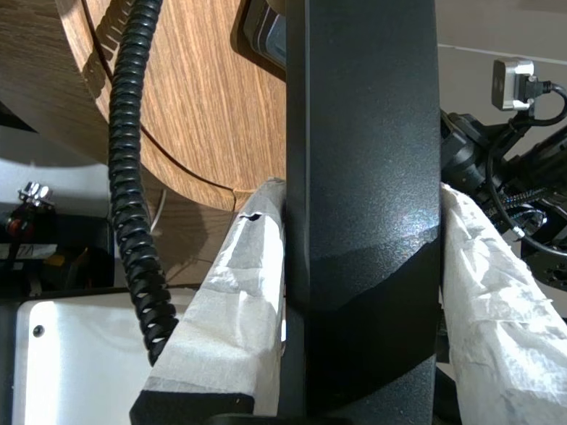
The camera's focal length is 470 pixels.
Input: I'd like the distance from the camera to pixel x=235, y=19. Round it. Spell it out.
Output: thirty-three centimetres
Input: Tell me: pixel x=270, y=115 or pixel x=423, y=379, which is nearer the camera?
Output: pixel x=423, y=379
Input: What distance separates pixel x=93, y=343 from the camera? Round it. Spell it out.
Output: forty-four centimetres
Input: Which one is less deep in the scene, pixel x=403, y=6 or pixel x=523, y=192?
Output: pixel x=403, y=6
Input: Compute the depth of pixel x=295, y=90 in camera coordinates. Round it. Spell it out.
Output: ten centimetres
